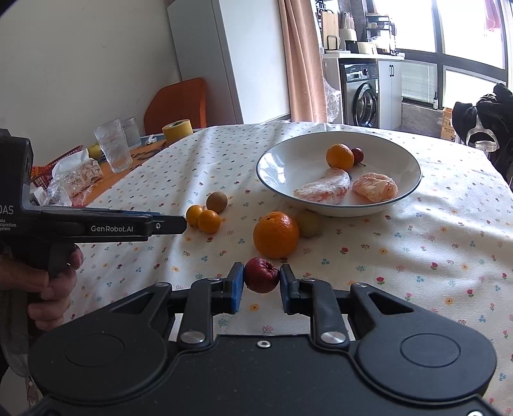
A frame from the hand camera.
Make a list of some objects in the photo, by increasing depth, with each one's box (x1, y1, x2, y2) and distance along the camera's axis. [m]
orange fruit: [253, 211, 299, 259], 0.202 m
raw chicken piece: [352, 172, 398, 203], 0.225 m
yellow-green round fruit: [295, 211, 320, 238], 0.226 m
raw chicken piece: [293, 168, 350, 205], 0.250 m
orange fruit: [198, 210, 222, 234], 0.255 m
orange fruit: [186, 205, 204, 227], 0.268 m
brown round fruit: [206, 191, 228, 213], 0.285 m
orange fruit: [326, 144, 354, 171], 0.294 m
white plate: [256, 132, 421, 217], 0.337 m
clear drinking glass: [94, 118, 132, 173], 0.459 m
yellow tape roll: [162, 119, 193, 147], 0.569 m
clear drinking glass: [122, 117, 141, 148], 0.637 m
yellow-green round fruit: [88, 143, 103, 160], 0.658 m
orange chair: [144, 78, 207, 135], 1.106 m
clear plastic bag: [324, 79, 341, 123], 1.341 m
washing machine: [340, 63, 379, 128], 1.519 m

